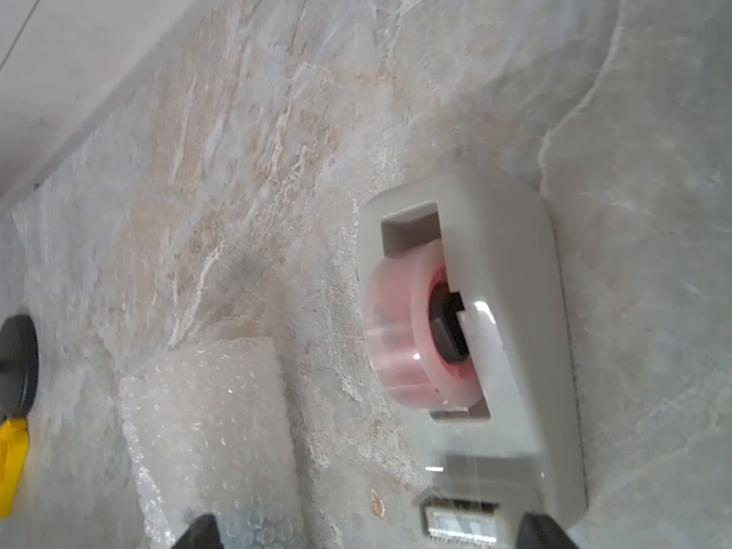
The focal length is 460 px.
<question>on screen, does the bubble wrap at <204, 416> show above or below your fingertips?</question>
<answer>The bubble wrap at <204, 416> appears above the fingertips in the photo.</answer>
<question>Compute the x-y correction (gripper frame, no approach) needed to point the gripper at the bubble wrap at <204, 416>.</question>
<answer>You'd move 8.3 centimetres left and 7.5 centimetres down.</answer>
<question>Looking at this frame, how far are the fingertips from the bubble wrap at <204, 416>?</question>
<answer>Around 15.6 centimetres to the bubble wrap at <204, 416>.</answer>
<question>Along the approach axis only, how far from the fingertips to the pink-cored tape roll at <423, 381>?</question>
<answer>About 4.9 centimetres.</answer>
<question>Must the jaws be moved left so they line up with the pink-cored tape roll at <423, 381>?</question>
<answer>no</answer>
